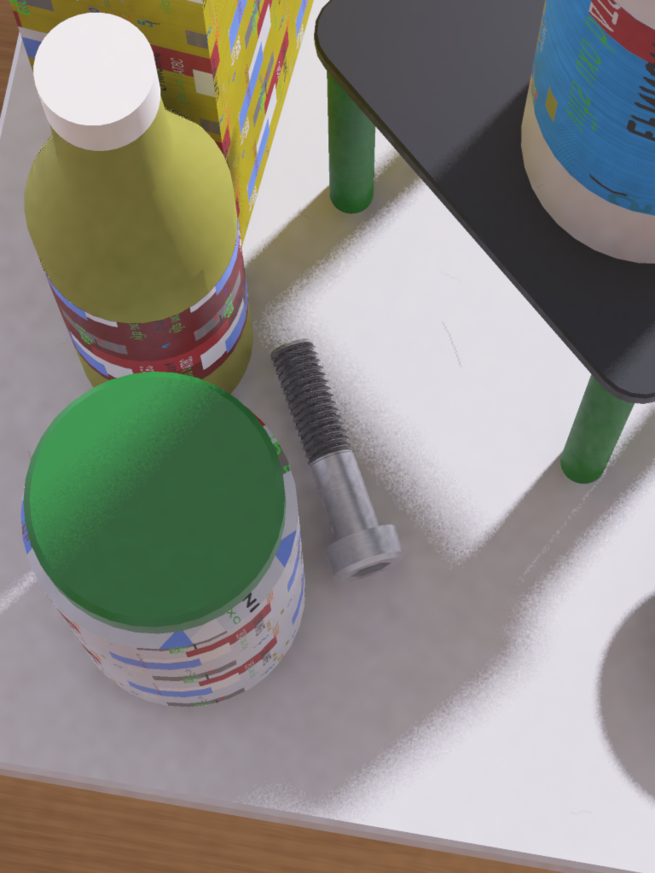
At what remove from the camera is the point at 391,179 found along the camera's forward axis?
0.812 metres

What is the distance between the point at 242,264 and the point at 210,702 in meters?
0.145

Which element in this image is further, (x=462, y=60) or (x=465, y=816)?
(x=465, y=816)

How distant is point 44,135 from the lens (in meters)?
0.817

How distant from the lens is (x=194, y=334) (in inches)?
27.77

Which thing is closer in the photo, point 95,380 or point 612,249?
point 612,249

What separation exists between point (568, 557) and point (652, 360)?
0.131 metres

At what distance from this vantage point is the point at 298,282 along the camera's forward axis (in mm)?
803

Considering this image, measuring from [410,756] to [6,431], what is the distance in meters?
0.175

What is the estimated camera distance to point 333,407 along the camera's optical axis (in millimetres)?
774

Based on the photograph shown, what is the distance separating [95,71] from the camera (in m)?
0.574

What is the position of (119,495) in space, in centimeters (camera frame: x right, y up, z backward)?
(-5.7, -1.6, -63.5)

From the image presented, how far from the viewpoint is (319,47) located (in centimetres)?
68.8

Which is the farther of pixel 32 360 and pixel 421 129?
pixel 32 360

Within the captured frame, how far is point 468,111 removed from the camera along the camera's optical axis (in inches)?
26.86

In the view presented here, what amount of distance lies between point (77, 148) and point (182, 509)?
0.345 ft

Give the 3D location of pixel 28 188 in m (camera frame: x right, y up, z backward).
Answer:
(-0.085, 0.070, -0.659)

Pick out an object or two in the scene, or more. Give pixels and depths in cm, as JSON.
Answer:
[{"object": "bolt", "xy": [334, 468], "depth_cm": 76.5}, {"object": "jar", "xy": [167, 537], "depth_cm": 63.2}]
